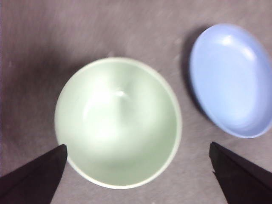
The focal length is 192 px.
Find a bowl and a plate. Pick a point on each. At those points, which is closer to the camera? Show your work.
Bowl: at (117, 123), depth ≈ 25.3 cm
Plate: at (231, 81), depth ≈ 34.5 cm
Depths: 25.3 < 34.5
Closer to the camera: bowl
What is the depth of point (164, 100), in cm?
24.5
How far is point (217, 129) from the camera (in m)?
0.32
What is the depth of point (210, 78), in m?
0.33
